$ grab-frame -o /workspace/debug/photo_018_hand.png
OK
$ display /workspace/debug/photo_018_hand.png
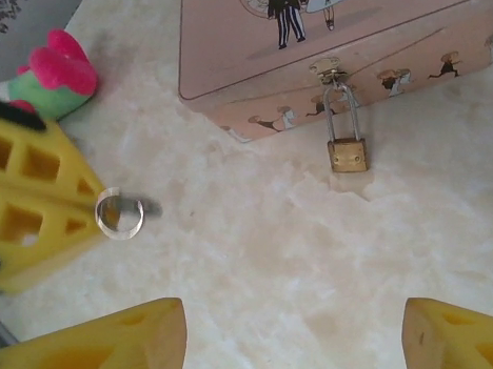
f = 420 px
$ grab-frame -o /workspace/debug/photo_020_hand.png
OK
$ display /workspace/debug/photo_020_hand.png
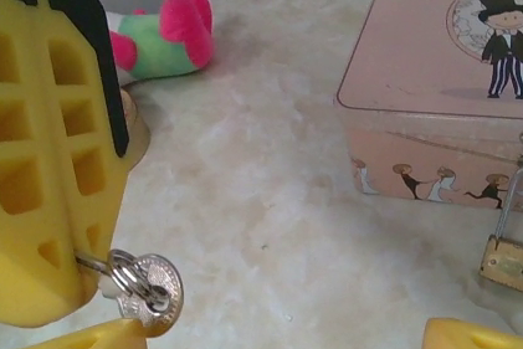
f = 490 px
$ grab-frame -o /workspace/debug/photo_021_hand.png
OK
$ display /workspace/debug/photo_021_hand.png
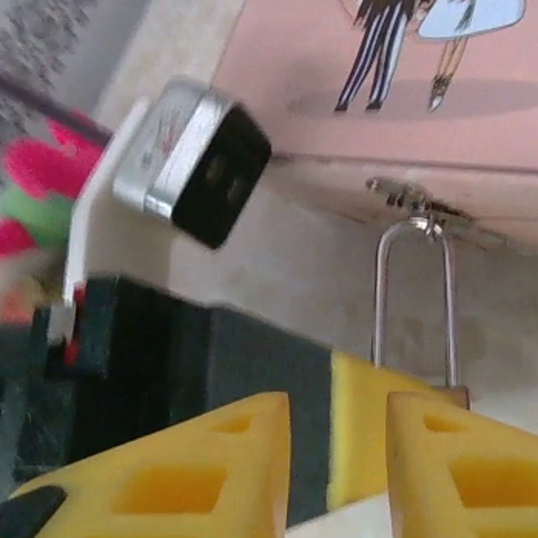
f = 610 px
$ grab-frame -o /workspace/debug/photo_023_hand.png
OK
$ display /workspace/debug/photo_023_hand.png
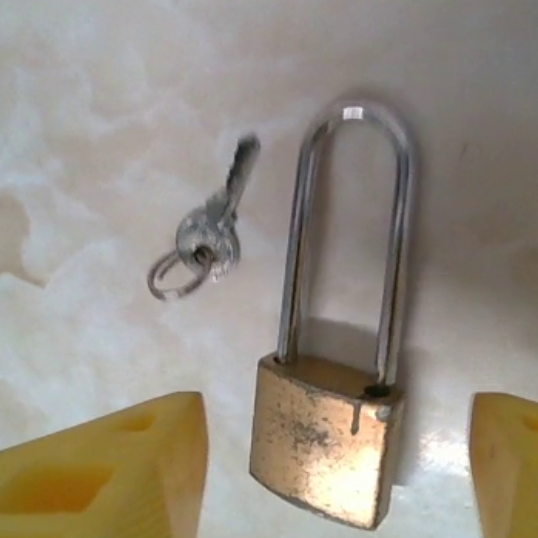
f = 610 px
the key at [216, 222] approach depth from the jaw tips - 5.1 centimetres
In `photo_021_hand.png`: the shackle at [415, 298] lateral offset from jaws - 3.3 centimetres to the right
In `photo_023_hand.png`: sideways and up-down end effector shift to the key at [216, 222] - 2.7 centimetres to the left and 0.8 centimetres up
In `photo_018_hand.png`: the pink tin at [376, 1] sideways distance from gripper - 5.9 centimetres to the right
